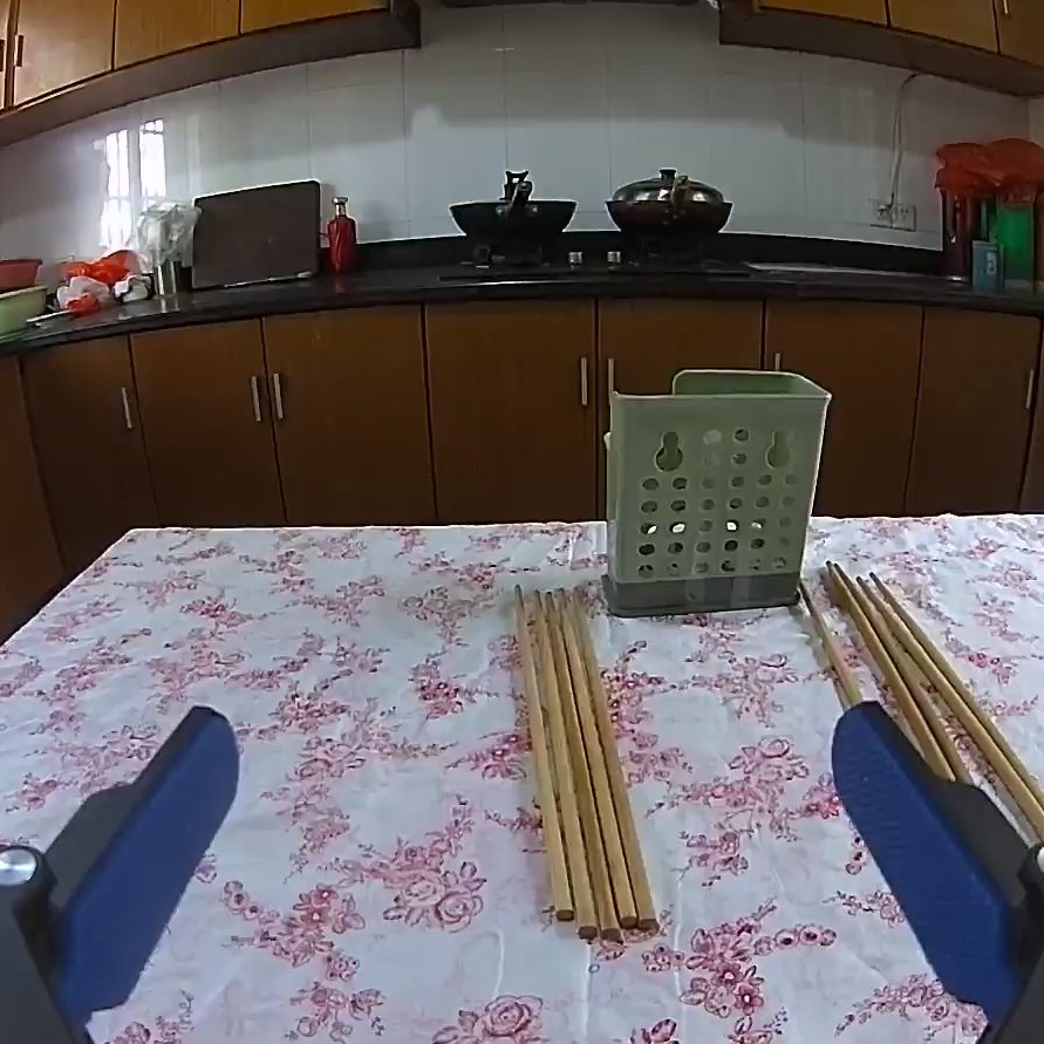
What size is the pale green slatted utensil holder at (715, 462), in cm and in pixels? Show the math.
Real size ≈ 15.6 cm
Edge pixels: (716, 610), (720, 371)
Size in pixels = √((720 − 716)² + (610 − 371)²) = 239 px
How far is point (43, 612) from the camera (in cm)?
44.4
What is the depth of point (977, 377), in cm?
153.5
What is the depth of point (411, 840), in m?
0.277
